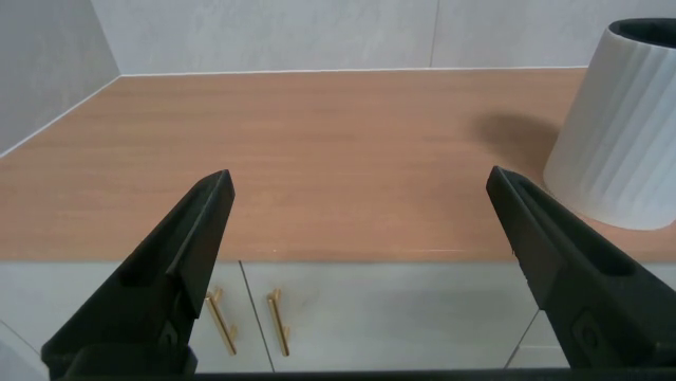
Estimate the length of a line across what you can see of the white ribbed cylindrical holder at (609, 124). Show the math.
Real span ≈ 22.4 cm
Opposite edges: (609, 26), (609, 223)
Span in pixels = 223 − 26 = 197 px
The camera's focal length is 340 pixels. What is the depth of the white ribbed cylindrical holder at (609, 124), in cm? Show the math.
Depth = focal length × real span / span in pixels = 340 × 22.4 / 197 = 38.7 cm
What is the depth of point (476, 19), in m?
0.79
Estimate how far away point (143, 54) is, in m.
0.83
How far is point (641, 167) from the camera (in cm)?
36.7
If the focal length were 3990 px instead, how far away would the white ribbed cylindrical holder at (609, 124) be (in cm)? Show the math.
Depth = focal length × real span / span in pixels = 3990 × 22.4 / 197 = 453.7 cm
